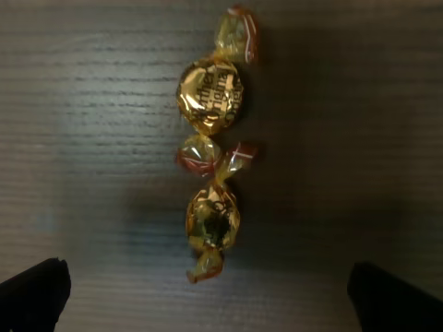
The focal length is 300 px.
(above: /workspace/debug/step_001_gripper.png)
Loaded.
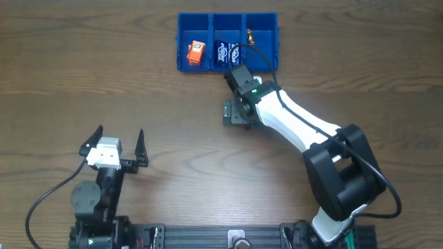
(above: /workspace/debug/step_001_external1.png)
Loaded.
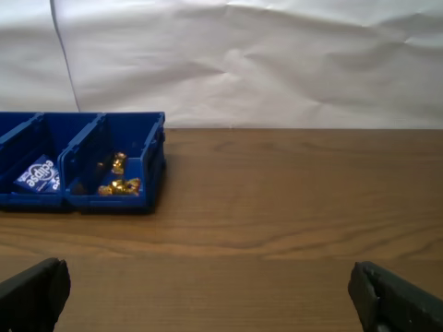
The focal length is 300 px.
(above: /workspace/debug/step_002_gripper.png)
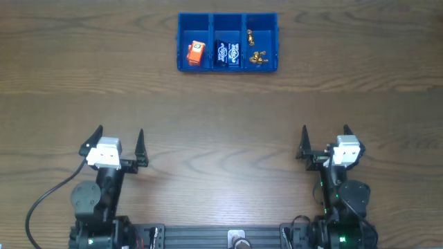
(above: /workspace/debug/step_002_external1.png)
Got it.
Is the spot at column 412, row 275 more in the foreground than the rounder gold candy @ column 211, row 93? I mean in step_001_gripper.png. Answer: no
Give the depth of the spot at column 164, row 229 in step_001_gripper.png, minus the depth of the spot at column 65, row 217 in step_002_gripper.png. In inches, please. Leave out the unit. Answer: -10.0
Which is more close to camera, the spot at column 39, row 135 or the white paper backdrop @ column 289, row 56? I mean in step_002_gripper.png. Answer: spot at column 39, row 135
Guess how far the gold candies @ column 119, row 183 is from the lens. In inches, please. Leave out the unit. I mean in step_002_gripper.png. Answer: 16.2
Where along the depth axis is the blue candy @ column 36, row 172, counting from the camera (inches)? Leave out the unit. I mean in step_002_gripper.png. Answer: 16.0
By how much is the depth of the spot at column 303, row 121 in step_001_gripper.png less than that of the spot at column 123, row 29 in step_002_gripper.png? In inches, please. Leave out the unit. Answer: 16.2
